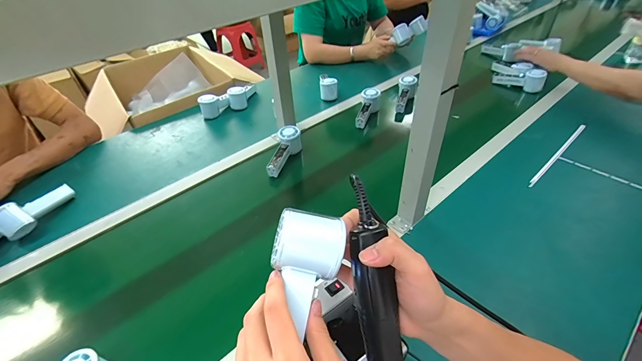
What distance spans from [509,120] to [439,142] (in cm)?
76.8

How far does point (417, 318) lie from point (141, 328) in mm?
509

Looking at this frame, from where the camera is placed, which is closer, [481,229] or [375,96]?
[481,229]

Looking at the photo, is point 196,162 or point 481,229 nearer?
point 481,229

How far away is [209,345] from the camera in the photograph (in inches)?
23.07

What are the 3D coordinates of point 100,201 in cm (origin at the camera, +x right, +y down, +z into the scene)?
(-52.9, 5.1, 75.9)

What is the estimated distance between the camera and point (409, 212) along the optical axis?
0.631 metres

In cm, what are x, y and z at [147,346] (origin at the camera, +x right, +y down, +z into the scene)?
(-30.3, 28.9, 55.1)

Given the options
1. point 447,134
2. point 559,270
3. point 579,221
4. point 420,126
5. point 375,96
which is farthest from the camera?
point 447,134

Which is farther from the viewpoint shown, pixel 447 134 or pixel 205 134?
pixel 447 134

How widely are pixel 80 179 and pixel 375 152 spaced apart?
39.12 inches

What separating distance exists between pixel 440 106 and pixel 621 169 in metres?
0.796

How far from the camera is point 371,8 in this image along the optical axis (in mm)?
1431

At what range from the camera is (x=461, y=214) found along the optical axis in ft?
2.115

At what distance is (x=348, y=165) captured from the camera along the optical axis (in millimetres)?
1410

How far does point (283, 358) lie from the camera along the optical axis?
0.720ft

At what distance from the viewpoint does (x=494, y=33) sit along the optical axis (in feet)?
4.868

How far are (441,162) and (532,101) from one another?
1.182 ft

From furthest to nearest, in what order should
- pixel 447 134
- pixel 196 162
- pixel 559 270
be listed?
1. pixel 447 134
2. pixel 196 162
3. pixel 559 270

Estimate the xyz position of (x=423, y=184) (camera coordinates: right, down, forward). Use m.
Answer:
(0.191, 0.007, 0.589)

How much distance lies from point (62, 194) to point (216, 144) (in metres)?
0.377

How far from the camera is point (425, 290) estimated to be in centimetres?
26.7

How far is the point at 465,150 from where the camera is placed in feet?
3.983
